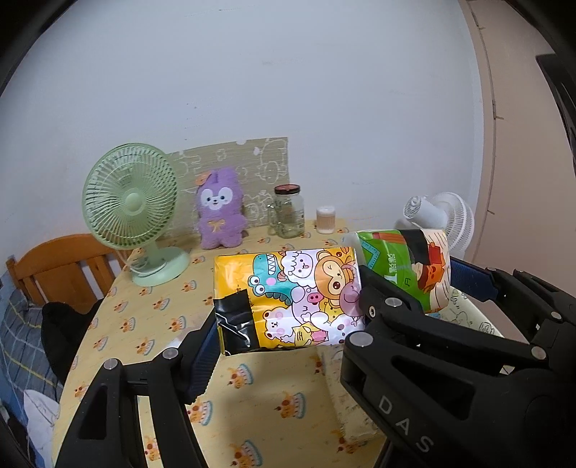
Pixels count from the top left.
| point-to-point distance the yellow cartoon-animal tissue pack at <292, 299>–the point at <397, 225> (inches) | 35.2 |
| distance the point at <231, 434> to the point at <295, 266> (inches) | 9.2 |
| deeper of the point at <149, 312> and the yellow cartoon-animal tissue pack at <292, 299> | point at <149, 312> |
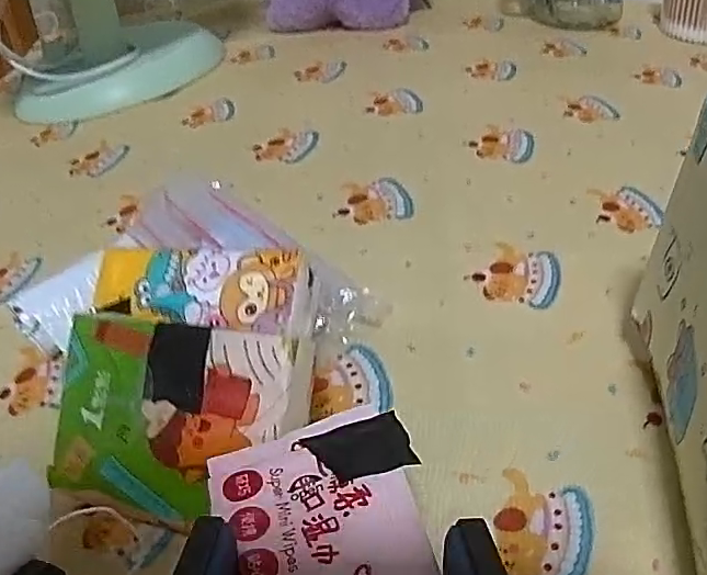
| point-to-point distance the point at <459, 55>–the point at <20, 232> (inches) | 12.6 |
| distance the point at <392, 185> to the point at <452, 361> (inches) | 4.8 |
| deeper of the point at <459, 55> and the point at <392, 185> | point at <459, 55> |
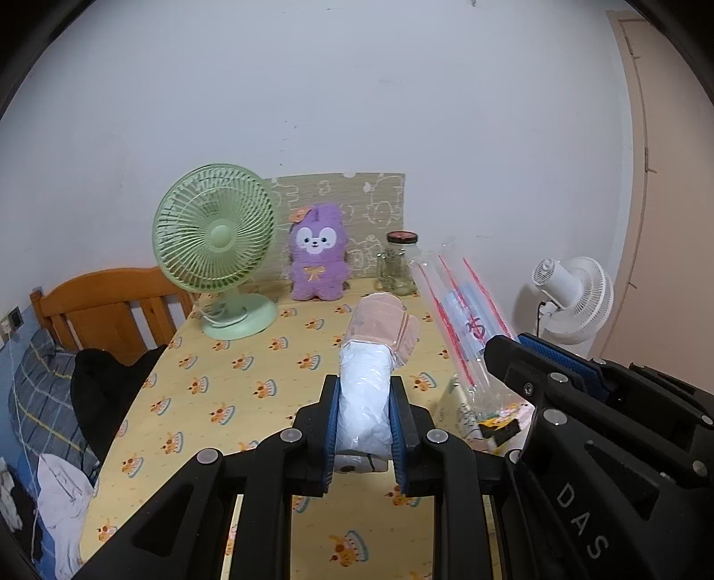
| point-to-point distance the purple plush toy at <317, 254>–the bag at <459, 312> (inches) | 19.4 |
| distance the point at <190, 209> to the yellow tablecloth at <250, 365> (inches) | 10.7 |
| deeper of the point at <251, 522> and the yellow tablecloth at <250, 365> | yellow tablecloth at <250, 365> |
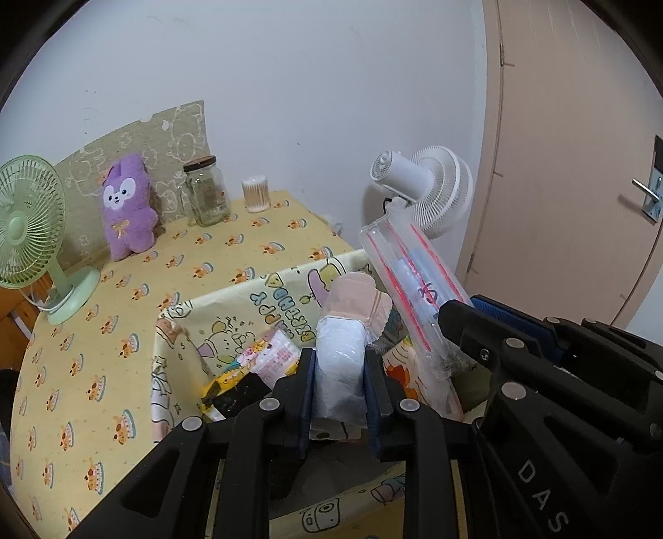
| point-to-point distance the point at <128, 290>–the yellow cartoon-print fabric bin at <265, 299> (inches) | 13.4 |
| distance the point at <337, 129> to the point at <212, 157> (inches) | 14.4 |
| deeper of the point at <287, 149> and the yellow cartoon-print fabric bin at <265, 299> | point at <287, 149> |
